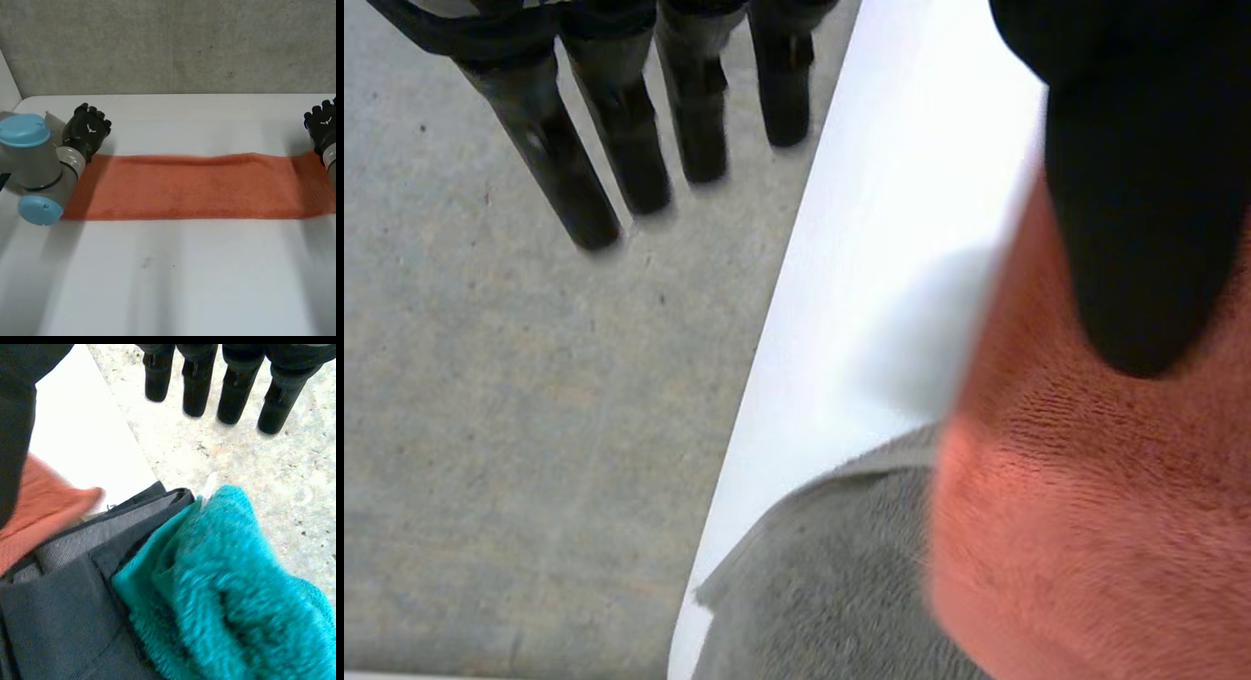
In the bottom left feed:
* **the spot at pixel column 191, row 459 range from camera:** 21.0 in
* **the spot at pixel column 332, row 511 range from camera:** 20.5 in
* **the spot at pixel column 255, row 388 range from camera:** 18.8 in
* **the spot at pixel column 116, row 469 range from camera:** 15.2 in
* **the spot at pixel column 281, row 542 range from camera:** 21.9 in
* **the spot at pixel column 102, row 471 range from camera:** 13.4 in
